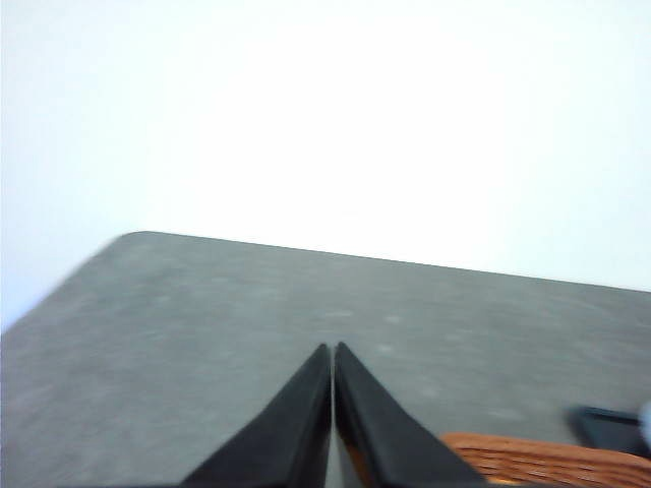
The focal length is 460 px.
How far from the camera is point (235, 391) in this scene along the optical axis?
46.7cm

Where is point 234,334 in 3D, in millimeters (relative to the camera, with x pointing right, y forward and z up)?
(-125, 556, -110)

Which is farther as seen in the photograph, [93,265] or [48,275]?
[48,275]

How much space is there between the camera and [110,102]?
2.344 feet

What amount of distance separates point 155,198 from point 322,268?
0.307m

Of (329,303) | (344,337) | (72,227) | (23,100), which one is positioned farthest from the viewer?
(72,227)

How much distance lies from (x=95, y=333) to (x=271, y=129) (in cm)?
39.3

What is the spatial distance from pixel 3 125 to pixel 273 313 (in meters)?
0.530

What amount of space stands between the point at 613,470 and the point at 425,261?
50.1cm

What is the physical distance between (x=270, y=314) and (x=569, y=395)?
0.373 metres

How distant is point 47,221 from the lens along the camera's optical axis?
0.791 metres

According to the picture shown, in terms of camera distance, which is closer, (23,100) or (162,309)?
(162,309)

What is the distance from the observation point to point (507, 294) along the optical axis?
0.766m

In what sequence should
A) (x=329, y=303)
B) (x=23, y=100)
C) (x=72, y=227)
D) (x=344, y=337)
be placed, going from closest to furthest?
(x=344, y=337), (x=329, y=303), (x=23, y=100), (x=72, y=227)

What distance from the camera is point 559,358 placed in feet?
1.992

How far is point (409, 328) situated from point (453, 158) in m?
0.307

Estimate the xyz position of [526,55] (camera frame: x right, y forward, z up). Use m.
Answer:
(0.284, 0.703, 0.284)

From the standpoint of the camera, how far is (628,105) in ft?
2.410

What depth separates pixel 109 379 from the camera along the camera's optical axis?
46.0 centimetres

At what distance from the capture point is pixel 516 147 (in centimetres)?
75.7

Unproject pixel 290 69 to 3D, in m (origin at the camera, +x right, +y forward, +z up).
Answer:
(-0.073, 0.703, 0.264)

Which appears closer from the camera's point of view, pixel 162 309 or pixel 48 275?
pixel 162 309

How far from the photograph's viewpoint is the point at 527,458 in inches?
14.30
